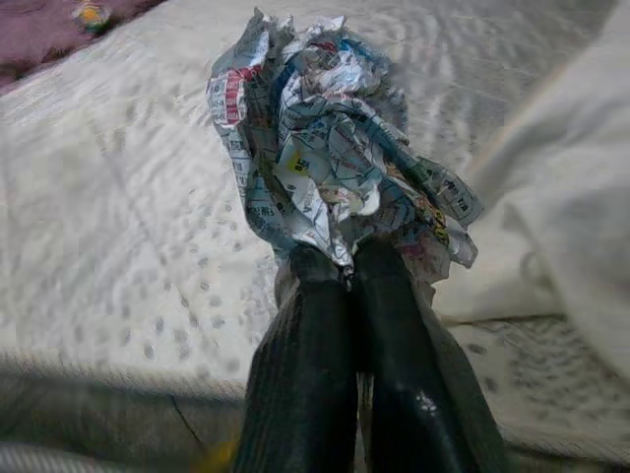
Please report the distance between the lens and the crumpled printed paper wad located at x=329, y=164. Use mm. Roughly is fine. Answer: about 102 millimetres
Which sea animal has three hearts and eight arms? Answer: An octopus
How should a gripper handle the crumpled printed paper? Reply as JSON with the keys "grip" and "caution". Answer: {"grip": "Pinch a bunched-up part gently but firmly enough that it doesn't slip", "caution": "Lift slowly, since thin paper can tear"}
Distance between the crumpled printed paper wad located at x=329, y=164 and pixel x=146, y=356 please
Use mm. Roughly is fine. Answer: about 184 millimetres
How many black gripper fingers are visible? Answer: Two fingers
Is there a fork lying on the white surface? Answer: No, there is no fork in view.
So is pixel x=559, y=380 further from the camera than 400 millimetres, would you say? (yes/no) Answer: no
